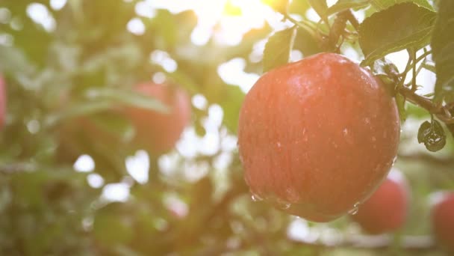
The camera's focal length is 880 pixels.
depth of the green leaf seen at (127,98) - 92 cm
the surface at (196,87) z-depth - 108 cm
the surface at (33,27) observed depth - 105 cm
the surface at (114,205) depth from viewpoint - 105 cm
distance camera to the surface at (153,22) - 110 cm
